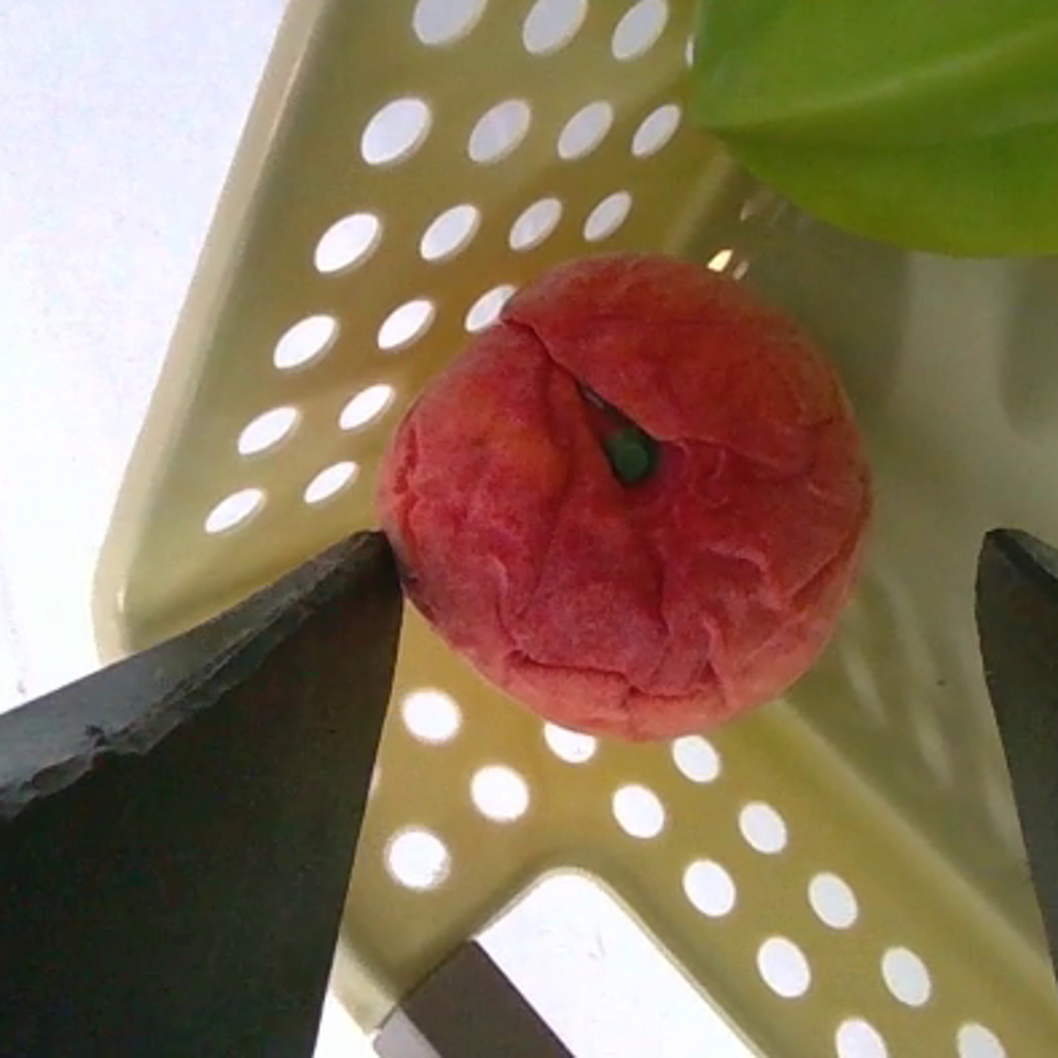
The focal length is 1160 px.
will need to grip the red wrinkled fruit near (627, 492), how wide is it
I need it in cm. 5.6
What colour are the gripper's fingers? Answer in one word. Black
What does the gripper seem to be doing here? It seems to be picking up a round, fruit-like item from a basket or placing it there.
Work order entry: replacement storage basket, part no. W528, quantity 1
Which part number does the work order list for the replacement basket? W528
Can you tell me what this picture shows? A wrinkled, reddish, peach-like object sits between two dark gripper fingers over a pale yellow-green basket with holes, with a smooth bright green object at the upper right.
